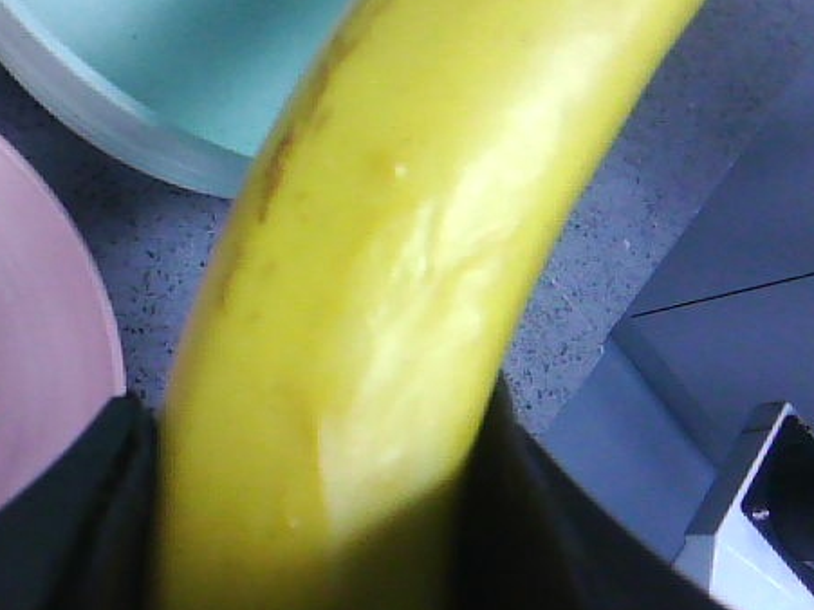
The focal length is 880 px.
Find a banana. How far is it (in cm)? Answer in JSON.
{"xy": [421, 170], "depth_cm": 9.9}
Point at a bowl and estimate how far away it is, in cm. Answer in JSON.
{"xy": [161, 11], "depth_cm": 30.0}
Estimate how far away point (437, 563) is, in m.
0.11
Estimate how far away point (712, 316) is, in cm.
127.7
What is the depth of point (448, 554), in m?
0.11
